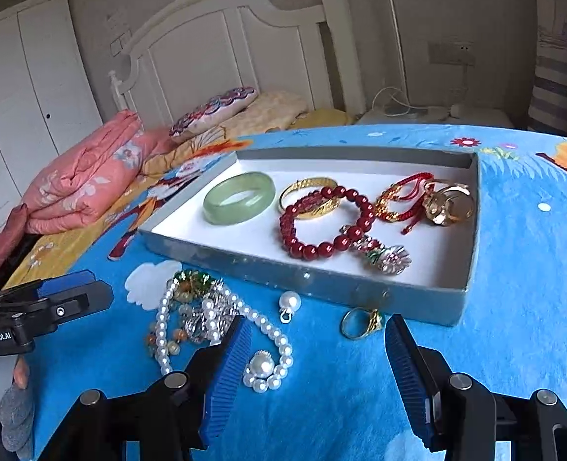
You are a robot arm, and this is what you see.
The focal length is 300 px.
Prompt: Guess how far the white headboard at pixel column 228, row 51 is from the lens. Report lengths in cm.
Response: 115.3 centimeters

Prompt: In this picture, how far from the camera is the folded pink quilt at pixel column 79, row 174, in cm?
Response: 91.4 centimeters

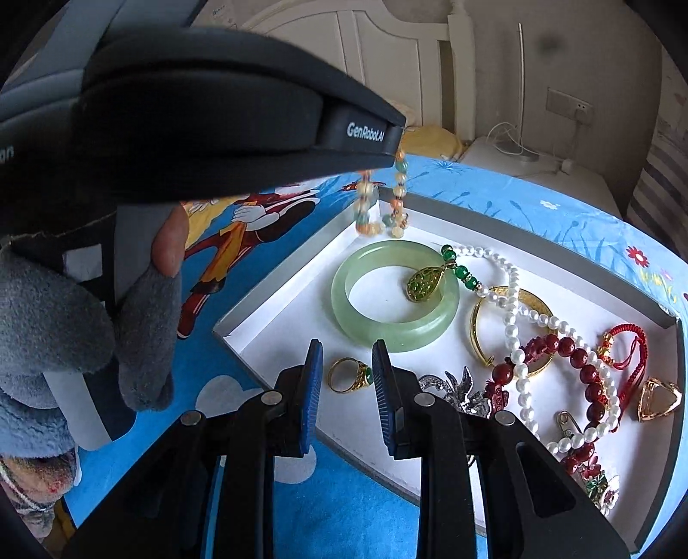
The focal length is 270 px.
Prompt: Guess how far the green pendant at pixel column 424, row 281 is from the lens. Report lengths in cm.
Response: 15.8 centimeters

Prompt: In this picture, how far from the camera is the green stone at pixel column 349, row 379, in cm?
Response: 13.8 centimeters

